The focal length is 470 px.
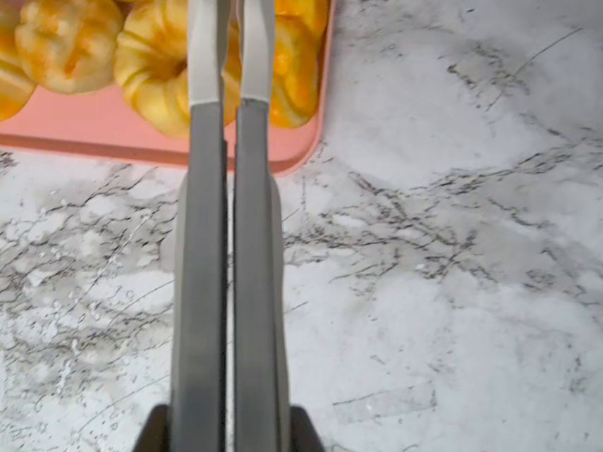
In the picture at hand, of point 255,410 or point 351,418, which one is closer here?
point 255,410

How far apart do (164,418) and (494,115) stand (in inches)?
10.44

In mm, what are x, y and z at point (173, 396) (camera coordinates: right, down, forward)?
(-25, 30, 93)

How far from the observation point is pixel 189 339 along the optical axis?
9.5 cm

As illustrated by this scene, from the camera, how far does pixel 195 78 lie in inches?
4.24

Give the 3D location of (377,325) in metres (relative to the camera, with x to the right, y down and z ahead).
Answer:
(0.042, 0.054, 0.301)

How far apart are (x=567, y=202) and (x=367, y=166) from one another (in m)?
0.11

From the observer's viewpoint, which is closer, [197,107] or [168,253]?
[197,107]

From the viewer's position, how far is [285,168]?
301 millimetres

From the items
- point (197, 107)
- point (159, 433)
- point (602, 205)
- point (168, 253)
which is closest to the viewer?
point (159, 433)

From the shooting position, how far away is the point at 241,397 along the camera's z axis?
0.09m

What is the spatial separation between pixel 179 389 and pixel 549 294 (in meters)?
0.25

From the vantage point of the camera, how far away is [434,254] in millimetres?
298

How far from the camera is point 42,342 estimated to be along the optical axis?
0.33 metres

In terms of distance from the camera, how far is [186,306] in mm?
96

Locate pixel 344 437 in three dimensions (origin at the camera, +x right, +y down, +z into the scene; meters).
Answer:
(0.022, 0.115, 0.302)

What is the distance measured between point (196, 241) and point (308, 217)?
0.688 feet

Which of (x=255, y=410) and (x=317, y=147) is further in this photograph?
(x=317, y=147)

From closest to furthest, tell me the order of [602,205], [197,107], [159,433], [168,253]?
[159,433], [197,107], [602,205], [168,253]

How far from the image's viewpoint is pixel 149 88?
274 mm

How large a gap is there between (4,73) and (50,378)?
207 millimetres

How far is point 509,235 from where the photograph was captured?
11.54 inches

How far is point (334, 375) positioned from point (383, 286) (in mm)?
58
